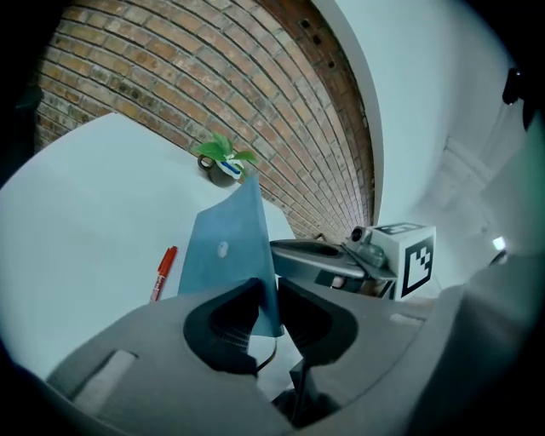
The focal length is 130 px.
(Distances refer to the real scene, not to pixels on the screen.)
(1) need distance the spot at 297,152 to the spot at 243,116
A rough figure will do.
Solution: Around 31 centimetres
(2) Tell me the distance from the viewpoint to the red marker. A rough figure will do.
Solution: Around 13 centimetres
(3) How much extra distance from the camera does the spot at 364,177 have compared with the spot at 205,207? A rough figure will do.
Solution: Around 61 centimetres
